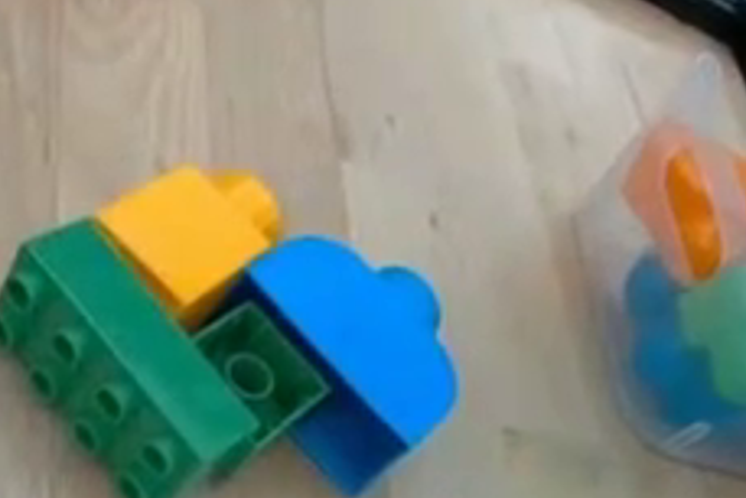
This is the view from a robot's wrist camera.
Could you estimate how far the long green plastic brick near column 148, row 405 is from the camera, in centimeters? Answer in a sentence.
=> Relative to the camera, the long green plastic brick near column 148, row 405 sits at a depth of 23.0 centimeters.
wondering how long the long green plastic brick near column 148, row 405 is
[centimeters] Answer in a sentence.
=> Tip to tip, the long green plastic brick near column 148, row 405 measures about 6.5 centimeters.
